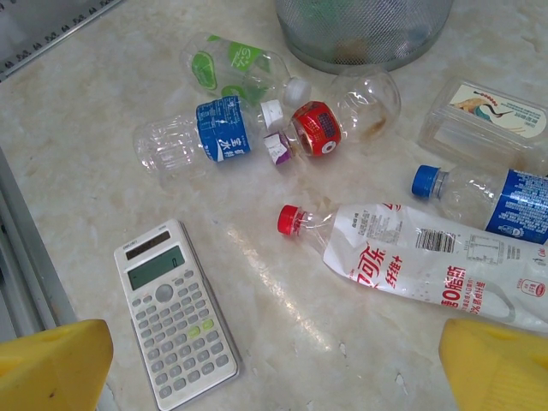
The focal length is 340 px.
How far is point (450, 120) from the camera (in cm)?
31.0
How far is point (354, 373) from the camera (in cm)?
28.6
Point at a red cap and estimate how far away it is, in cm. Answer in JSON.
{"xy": [288, 213], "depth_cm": 32.2}
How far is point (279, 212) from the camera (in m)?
0.357
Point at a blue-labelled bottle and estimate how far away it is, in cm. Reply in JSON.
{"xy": [505, 203], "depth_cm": 26.9}
